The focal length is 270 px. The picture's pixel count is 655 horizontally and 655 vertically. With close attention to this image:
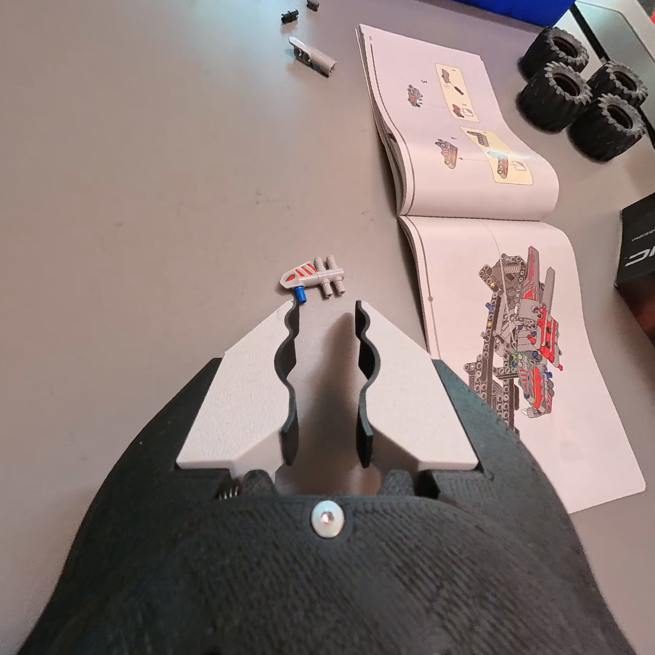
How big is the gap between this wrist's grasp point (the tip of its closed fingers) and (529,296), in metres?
0.143

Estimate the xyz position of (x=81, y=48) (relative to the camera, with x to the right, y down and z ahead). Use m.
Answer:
(-0.155, -0.176, 0.173)

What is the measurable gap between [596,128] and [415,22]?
197 millimetres

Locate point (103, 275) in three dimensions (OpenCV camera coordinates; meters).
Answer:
(-0.112, -0.026, 0.138)

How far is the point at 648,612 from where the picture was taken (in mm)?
148

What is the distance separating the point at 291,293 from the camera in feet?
0.517

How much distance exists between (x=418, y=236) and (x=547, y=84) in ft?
0.701

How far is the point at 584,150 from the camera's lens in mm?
263

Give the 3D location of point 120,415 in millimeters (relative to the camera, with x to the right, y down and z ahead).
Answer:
(-93, 39, 123)

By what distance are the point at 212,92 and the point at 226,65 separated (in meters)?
0.030

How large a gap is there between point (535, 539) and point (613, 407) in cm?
20.2

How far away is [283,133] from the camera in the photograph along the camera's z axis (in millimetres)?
190

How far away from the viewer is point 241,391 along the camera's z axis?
0.080 m

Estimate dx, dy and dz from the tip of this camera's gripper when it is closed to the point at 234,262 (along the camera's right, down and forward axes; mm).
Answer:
(-53, -23, 3)

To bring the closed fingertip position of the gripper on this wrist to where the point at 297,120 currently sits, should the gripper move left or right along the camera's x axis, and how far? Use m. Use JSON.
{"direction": "left", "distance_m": 0.022}

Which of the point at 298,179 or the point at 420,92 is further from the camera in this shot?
the point at 420,92

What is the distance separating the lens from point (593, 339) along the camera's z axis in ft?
0.648

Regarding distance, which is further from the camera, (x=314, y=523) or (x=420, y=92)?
(x=420, y=92)

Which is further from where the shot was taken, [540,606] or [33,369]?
[33,369]

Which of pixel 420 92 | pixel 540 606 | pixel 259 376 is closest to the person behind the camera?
pixel 540 606

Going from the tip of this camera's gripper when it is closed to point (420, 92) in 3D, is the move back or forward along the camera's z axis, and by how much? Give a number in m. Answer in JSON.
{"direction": "forward", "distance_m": 0.081}

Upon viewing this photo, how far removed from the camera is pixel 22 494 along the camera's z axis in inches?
4.25

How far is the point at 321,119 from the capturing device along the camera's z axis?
7.94 inches

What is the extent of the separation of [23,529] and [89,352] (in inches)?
2.73

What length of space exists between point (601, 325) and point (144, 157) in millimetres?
329

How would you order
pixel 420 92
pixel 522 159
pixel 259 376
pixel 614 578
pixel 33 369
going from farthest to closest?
pixel 420 92 > pixel 522 159 > pixel 614 578 > pixel 33 369 > pixel 259 376

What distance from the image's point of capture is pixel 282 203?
174 mm
